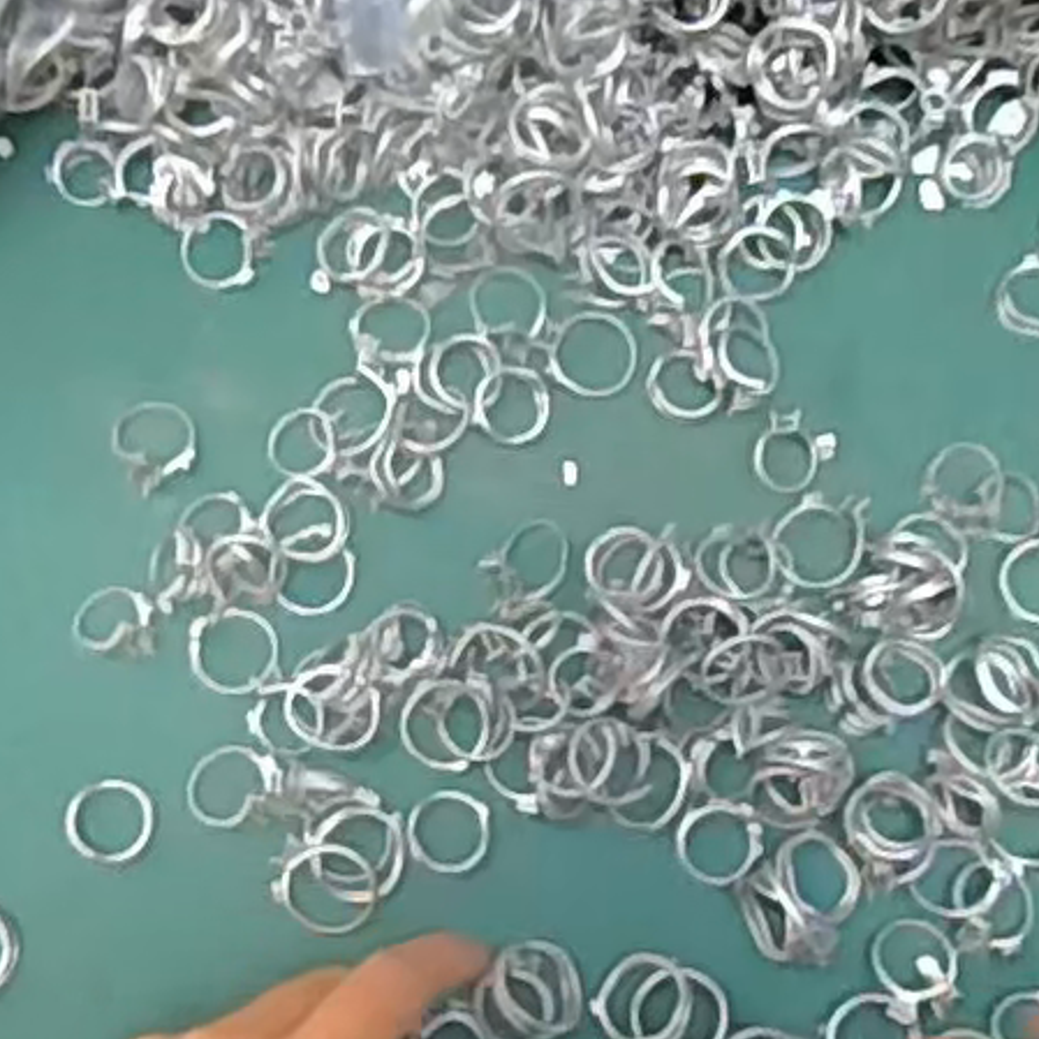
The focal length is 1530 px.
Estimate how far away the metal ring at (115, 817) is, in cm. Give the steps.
Edges: (63, 822), (157, 822)
Physical span ≈ 2.2 cm
Apparent span = 157 - 63 = 94 px
Distance from the camera = focal length × physical span / apparent span = 1530 × 2.2 / 94 = 35.8 cm
